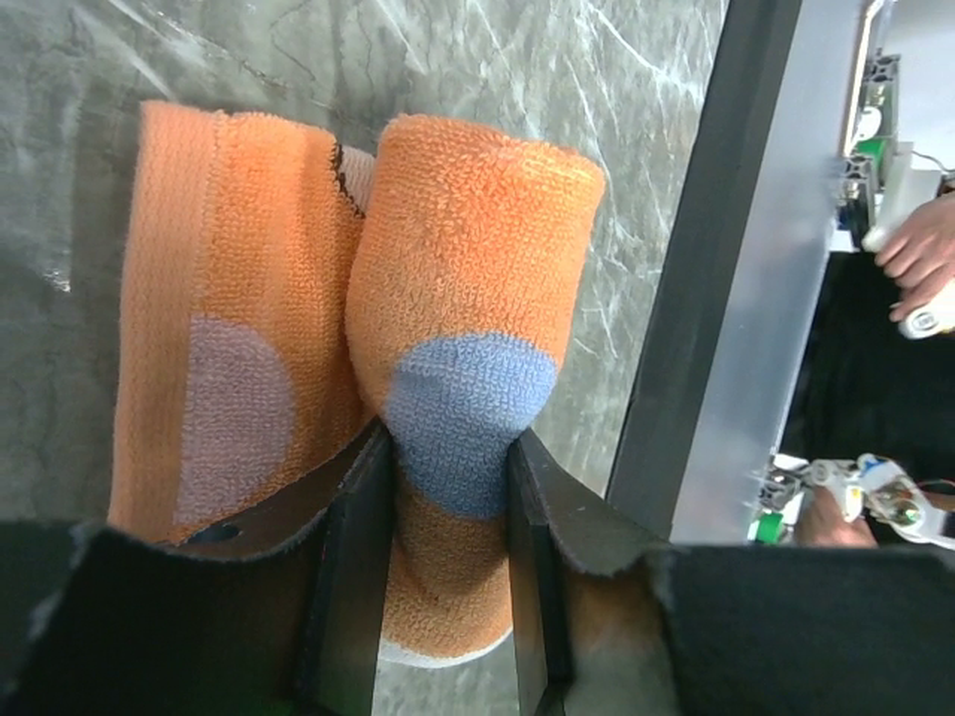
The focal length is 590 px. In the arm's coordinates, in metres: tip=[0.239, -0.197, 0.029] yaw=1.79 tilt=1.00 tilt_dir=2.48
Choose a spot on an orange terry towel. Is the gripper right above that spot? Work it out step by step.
Orange terry towel: pixel (240, 399)
Spot straight below the gripper: (384, 405)
Error right in the image ≈ -0.051 m
Error up in the image ≈ 0.022 m
Image right, in the arm's axes = (cos(yaw), sin(yaw)) = (cos(1.79), sin(1.79)) = (-0.217, 0.976)
Image up, in the arm's axes = (-sin(yaw), cos(yaw)) = (-0.976, -0.217)
Move = error right * image right + error up * image up = -0.051 * (-0.217, 0.976) + 0.022 * (-0.976, -0.217) = (-0.010, -0.055) m
Target = tip + move = (0.239, -0.197) + (-0.010, -0.055) = (0.229, -0.252) m
Length of the move = sqrt((-0.010)^2 + (-0.055)^2) = 0.056 m
Lined up (within 0.02 m)? 0.056 >= 0.02, so no
